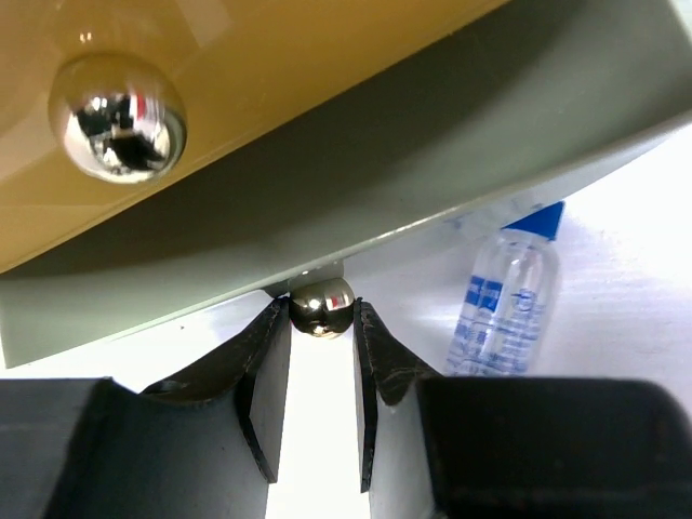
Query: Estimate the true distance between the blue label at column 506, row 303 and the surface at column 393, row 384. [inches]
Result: 5.2 inches
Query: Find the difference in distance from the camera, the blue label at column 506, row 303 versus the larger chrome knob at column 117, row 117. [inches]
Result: 4.4 inches
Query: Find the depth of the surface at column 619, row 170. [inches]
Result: 7.0 inches
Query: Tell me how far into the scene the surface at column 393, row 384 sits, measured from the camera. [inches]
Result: 3.0 inches
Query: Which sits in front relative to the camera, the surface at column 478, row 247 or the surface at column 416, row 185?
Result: the surface at column 416, row 185
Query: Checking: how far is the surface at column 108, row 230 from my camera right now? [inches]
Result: 5.4 inches
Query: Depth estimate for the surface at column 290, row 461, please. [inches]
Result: 8.9 inches
